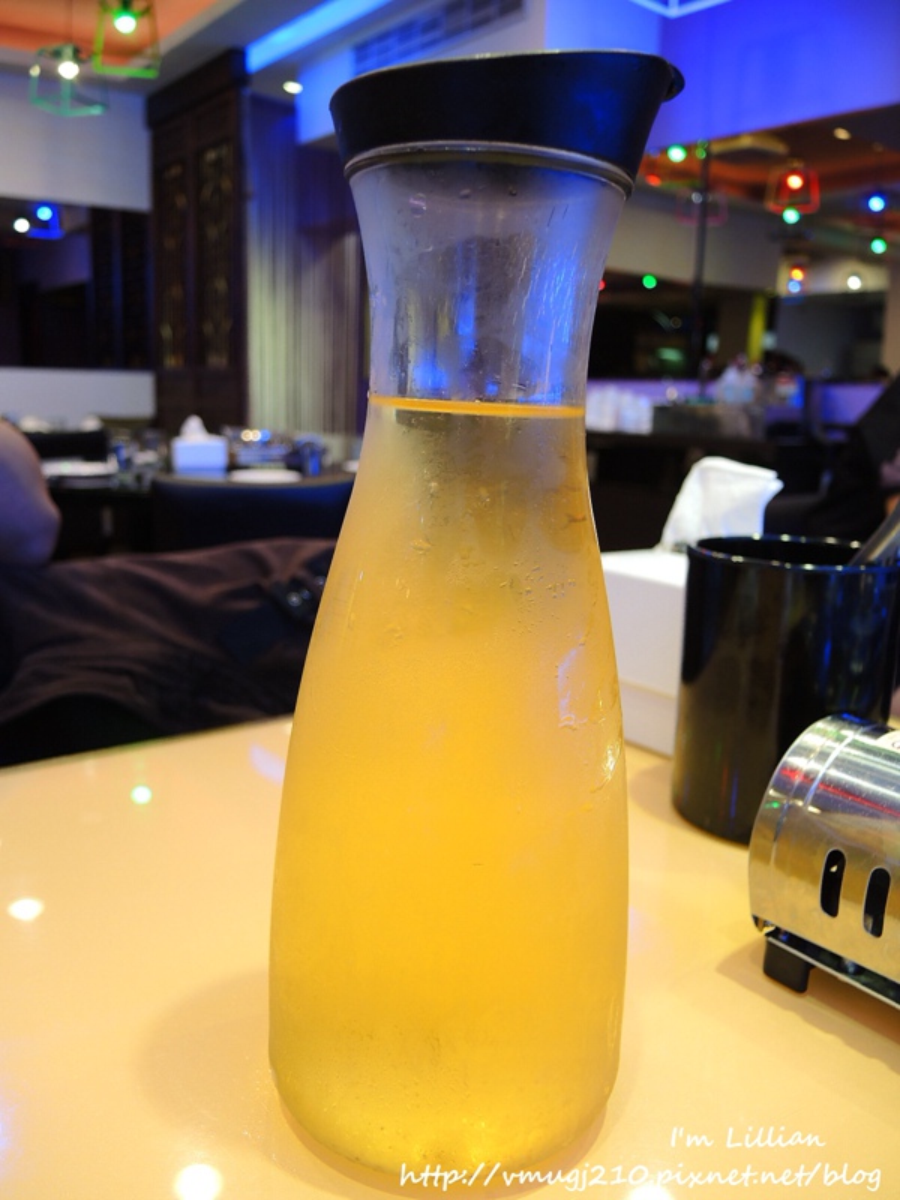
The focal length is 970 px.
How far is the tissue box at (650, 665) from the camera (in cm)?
60.0
